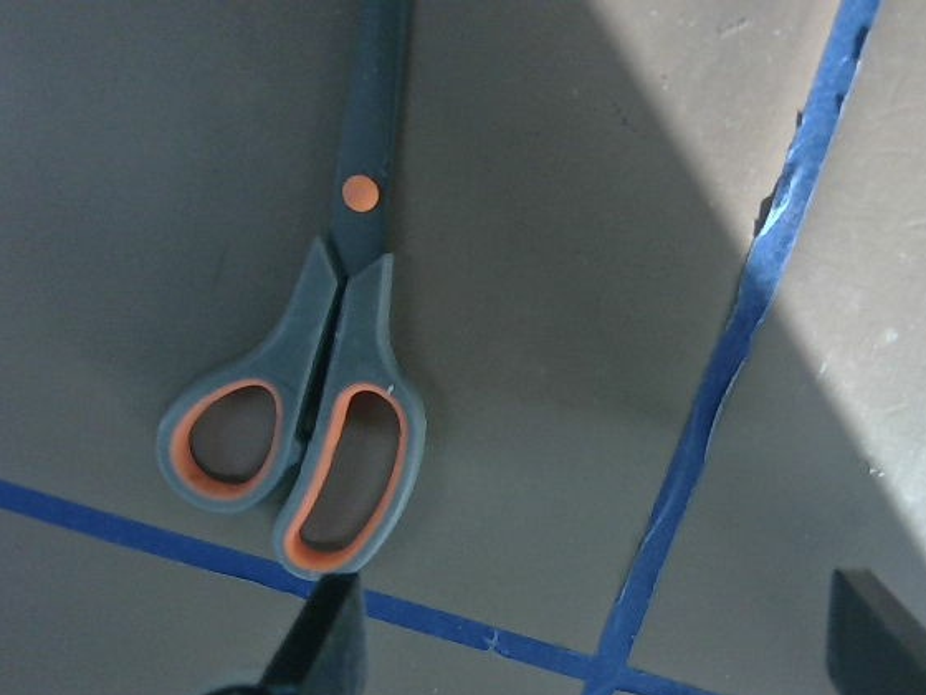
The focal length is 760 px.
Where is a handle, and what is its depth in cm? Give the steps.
Location: (364, 368)
Opposite edges: (319, 407), (423, 439)
Size in pixels = √((423 − 319)² + (439 − 407)²) = 109 px
True size ≈ 3.0 cm
Distance = focal length × true size ÷ size in pixels = 760 × 3.0 ÷ 109 = 20.9 cm
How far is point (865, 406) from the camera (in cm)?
21.1
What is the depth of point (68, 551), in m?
0.233
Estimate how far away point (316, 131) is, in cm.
20.7
